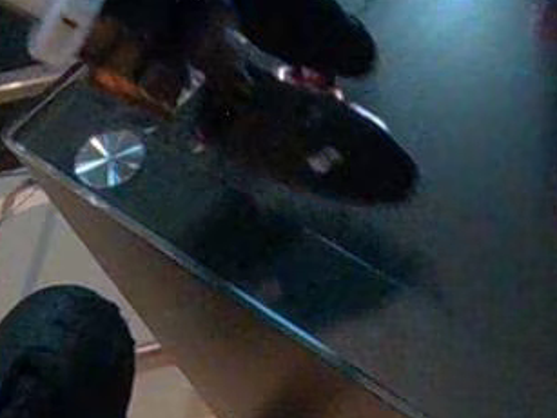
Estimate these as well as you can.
the depth at the point at (84,13)? A rough figure will do.
The depth is 19 cm.
Please tell me the depth of the point at (461,86) as seen from the camera. A rough figure will do.
Approximately 29 cm.
What is the true 3D distance from the point at (289,42) to the point at (75,322)? A rough figure will do.
19 cm
Tell me the distance from the viewpoint to the point at (289,42). A rough figure will do.
About 26 cm from the camera.
does the point at (498,168) exceed 36 cm in distance from the camera
Reply YES or NO.
NO
